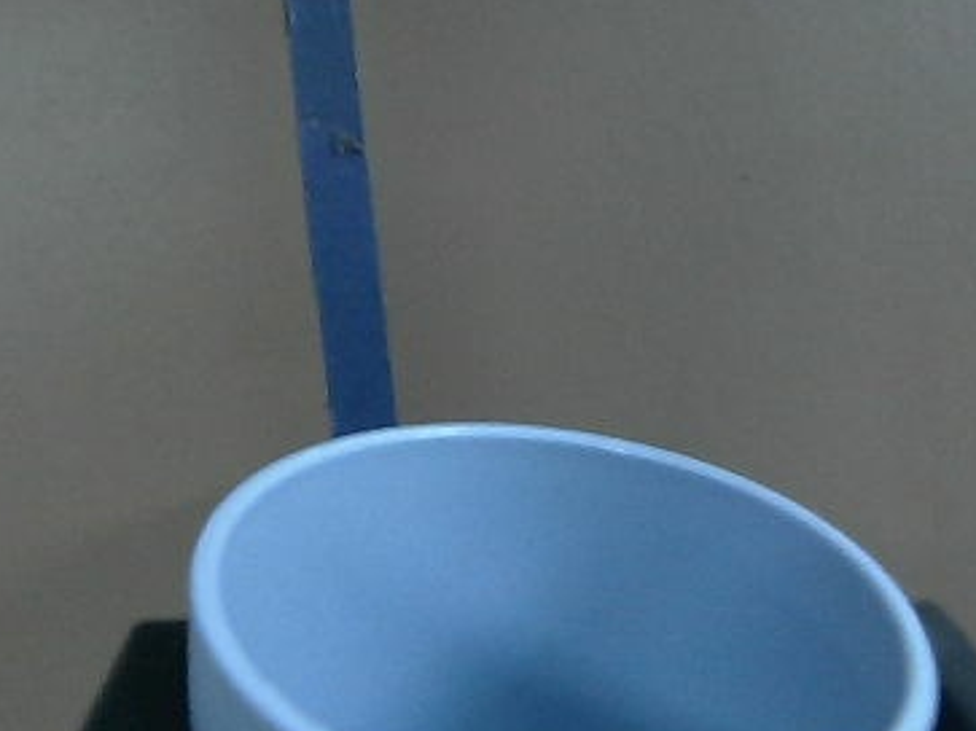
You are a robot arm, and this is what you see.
**Question:** how far do I still have to push forward to be even with the cup located at (474, 632)
**Answer:** about 0.4 inches

**Question:** Find the left/right offset of the cup located at (474, 632) relative to the tips of the gripper.
**Answer:** left 0.3 inches

